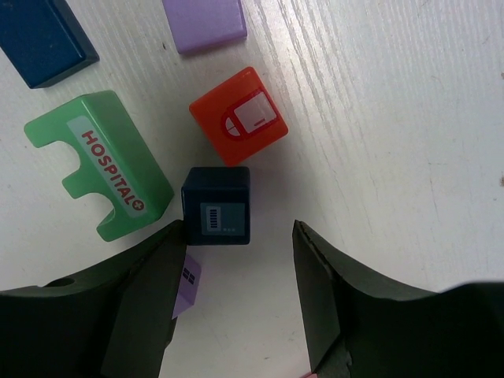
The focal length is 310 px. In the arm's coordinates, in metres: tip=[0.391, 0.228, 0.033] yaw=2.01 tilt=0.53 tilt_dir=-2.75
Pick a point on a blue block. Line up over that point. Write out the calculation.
Blue block: pixel (44, 41)
Where the gripper would land: (239, 227)
Offset right in the image ≈ -0.078 m
Offset up in the image ≈ 0.081 m
Image right, in the arm's axes = (cos(yaw), sin(yaw)) = (cos(2.01), sin(2.01)) = (-0.425, 0.905)
Image up, in the arm's axes = (-sin(yaw), cos(yaw)) = (-0.905, -0.425)
Move = offset right * image right + offset up * image up = -0.078 * (-0.425, 0.905) + 0.081 * (-0.905, -0.425) = (-0.040, -0.105) m
Goal = tip + move = (0.391, 0.228) + (-0.040, -0.105) = (0.351, 0.123) m
Distance to move = sqrt((-0.040)^2 + (-0.105)^2) = 0.112 m
Lined up to begin with (within 0.02 m)? 0.112 >= 0.02, so no
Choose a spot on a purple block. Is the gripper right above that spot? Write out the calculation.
Purple block: pixel (201, 24)
Where the gripper would land: (239, 227)
Offset right in the image ≈ -0.014 m
Offset up in the image ≈ 0.087 m
Image right, in the arm's axes = (cos(yaw), sin(yaw)) = (cos(2.01), sin(2.01)) = (-0.425, 0.905)
Image up, in the arm's axes = (-sin(yaw), cos(yaw)) = (-0.905, -0.425)
Move = offset right * image right + offset up * image up = -0.014 * (-0.425, 0.905) + 0.087 * (-0.905, -0.425) = (-0.073, -0.050) m
Goal = tip + move = (0.391, 0.228) + (-0.073, -0.050) = (0.318, 0.178) m
Distance to move = sqrt((-0.073)^2 + (-0.050)^2) = 0.088 m
Lined up (within 0.02 m)? 0.088 >= 0.02, so no
